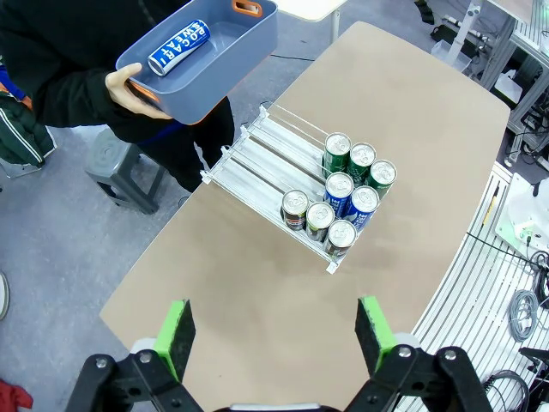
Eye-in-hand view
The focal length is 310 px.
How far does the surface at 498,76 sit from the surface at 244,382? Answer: 197.3 cm
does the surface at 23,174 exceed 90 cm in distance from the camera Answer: yes
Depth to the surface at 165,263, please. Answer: 67.9 cm
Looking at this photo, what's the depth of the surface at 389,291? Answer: 62.1 cm
